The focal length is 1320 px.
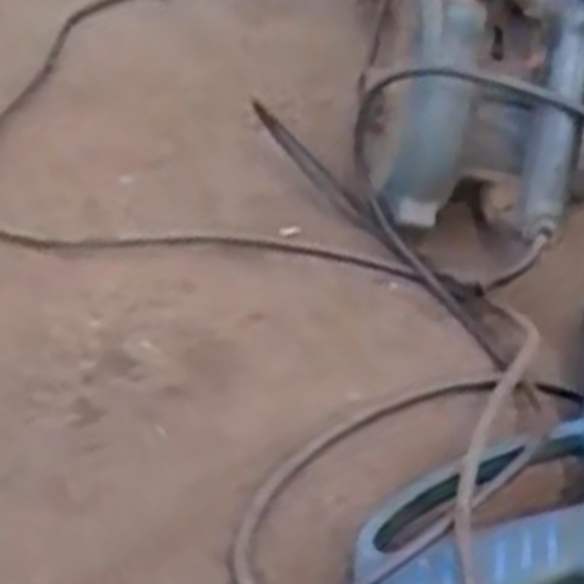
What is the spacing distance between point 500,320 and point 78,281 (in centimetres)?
26.8

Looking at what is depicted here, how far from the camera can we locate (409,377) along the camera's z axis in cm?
75.4

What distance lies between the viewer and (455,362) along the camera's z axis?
0.76 meters

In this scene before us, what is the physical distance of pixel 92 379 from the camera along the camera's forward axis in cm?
78.6

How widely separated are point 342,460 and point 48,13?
0.56 meters

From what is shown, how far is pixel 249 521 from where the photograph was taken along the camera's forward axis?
68.6 centimetres

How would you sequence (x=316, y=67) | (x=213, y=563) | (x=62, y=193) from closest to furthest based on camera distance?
(x=213, y=563)
(x=62, y=193)
(x=316, y=67)

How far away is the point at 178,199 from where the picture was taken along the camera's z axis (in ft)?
3.01

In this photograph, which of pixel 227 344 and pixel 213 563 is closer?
pixel 213 563

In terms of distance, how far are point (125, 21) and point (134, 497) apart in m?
0.53

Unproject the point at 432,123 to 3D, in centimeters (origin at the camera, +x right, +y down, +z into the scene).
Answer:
(8.2, -9.8, 76.1)

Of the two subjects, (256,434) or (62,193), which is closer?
(256,434)

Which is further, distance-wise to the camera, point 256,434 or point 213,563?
point 256,434

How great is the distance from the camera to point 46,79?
104.6 cm

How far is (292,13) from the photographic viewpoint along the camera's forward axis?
1.09 meters

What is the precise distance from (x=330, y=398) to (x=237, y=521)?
3.81 inches

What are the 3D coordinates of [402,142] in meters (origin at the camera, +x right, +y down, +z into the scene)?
(0.066, -0.090, 0.788)

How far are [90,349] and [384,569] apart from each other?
10.51 inches

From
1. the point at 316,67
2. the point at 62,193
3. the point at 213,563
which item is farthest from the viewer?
the point at 316,67

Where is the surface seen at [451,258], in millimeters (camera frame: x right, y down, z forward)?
(100, -21, 824)

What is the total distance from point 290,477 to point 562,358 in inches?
7.11

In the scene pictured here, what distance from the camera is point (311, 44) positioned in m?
1.06

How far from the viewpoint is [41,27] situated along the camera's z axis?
1099mm
